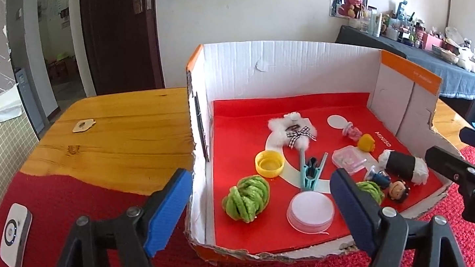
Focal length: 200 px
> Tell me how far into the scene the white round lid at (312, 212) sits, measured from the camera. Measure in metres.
0.146
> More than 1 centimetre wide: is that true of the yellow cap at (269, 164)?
yes
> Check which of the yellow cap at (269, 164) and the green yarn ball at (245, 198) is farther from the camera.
yellow cap
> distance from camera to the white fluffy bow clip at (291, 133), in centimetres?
23.8
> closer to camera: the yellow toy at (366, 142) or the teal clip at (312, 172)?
teal clip
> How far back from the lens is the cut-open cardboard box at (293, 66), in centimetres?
27.3
